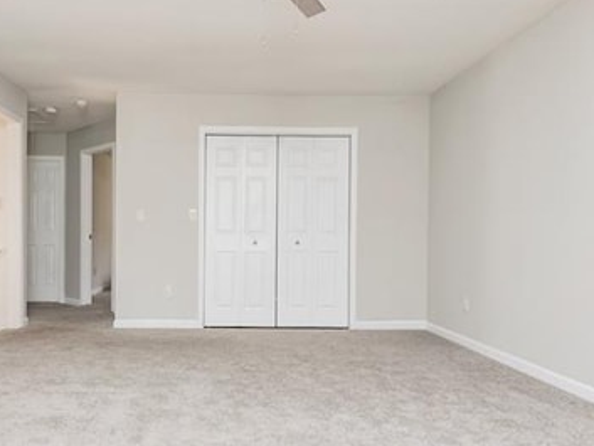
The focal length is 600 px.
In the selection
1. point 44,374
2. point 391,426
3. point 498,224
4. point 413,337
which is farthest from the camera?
point 413,337

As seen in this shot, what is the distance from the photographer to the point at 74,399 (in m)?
3.18

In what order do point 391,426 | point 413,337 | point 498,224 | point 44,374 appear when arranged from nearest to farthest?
point 391,426 < point 44,374 < point 498,224 < point 413,337

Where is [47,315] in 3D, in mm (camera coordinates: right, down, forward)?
(-2879, 1069, 6580)

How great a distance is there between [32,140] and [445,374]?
627cm

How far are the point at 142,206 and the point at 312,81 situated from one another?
6.85 ft

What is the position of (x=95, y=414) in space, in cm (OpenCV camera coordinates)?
(-103, 98, 292)

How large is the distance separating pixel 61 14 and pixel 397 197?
3.80 m

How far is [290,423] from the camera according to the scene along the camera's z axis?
2918 millimetres

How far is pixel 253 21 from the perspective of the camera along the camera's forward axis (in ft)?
13.2

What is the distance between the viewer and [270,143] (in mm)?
6242

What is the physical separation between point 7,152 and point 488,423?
4760 mm

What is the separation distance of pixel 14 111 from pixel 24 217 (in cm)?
102

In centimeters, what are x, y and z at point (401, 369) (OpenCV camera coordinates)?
(72, 103, 428)

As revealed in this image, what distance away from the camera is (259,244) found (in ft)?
20.3

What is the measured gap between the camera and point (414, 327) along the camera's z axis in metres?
6.31

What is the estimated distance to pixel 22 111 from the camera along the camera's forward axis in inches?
225

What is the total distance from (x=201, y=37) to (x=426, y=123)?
2.90 m

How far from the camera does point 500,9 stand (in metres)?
3.97

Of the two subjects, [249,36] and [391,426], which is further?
[249,36]

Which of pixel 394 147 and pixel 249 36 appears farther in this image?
pixel 394 147

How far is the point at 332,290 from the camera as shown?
6306 millimetres
